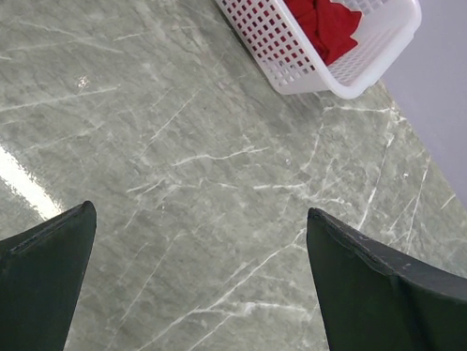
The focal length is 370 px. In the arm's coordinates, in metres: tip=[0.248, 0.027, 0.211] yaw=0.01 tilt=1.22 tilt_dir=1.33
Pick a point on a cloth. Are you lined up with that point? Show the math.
Cloth: pixel (329, 23)
Going straight down, the gripper lands at: (79, 241)
Gap right in the image ≈ 0.282 m
Gap up in the image ≈ 0.297 m
Image right, in the arm's axes = (cos(yaw), sin(yaw)) = (cos(0.01), sin(0.01)) = (1.000, 0.010)
Image up, in the arm's axes = (-sin(yaw), cos(yaw)) = (-0.010, 1.000)
Move = gap right · image right + gap up · image up = 0.282 · (1.000, 0.010) + 0.297 · (-0.010, 1.000) = (0.279, 0.300) m
New position = tip + move = (0.248, 0.027) + (0.279, 0.300) = (0.527, 0.327) m
Distance to move = √(0.279² + 0.300²) = 0.410 m
Lined up (within 0.02 m)? 0.410 ≥ 0.02, so no
